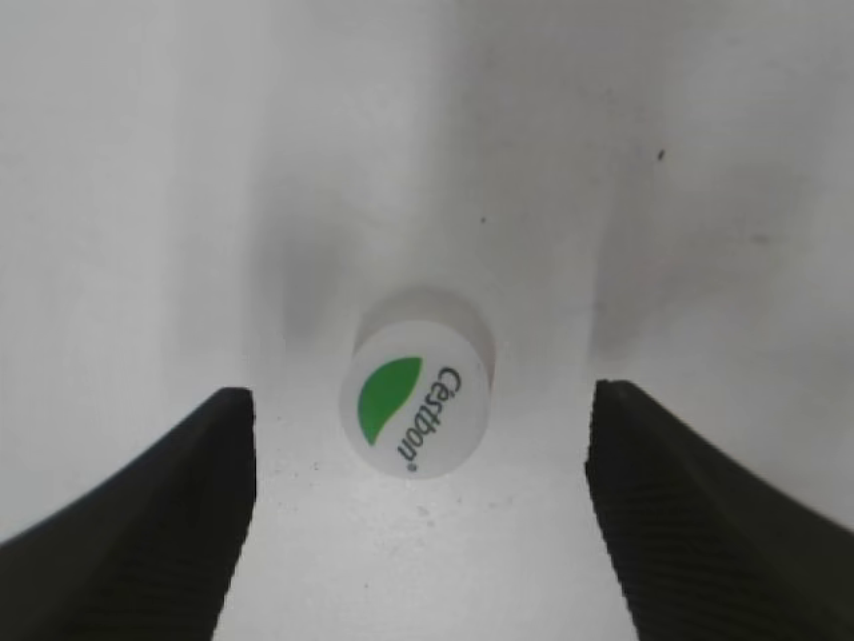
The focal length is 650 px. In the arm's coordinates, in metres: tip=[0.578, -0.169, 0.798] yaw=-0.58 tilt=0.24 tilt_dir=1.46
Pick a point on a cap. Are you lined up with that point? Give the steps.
Cap: pixel (416, 398)
Going straight down, the gripper lands at: (429, 409)
Gap right in the image ~ -0.002 m
Gap up in the image ~ 0.003 m
Image right, in the arm's axes = (cos(yaw), sin(yaw)) = (cos(-0.58), sin(-0.58)) = (0.836, -0.548)
Image up, in the arm's axes = (-sin(yaw), cos(yaw)) = (0.548, 0.836)
Move = gap right * image right + gap up * image up = -0.002 * (0.836, -0.548) + 0.003 * (0.548, 0.836) = (0.000, 0.004) m
Target = tip + move = (0.578, -0.169) + (0.000, 0.004) = (0.578, -0.165) m
Length of the move = sqrt(0.000**2 + 0.004**2) = 0.004 m
Lined up (within 0.02 m)? 0.004 < 0.02, so yes
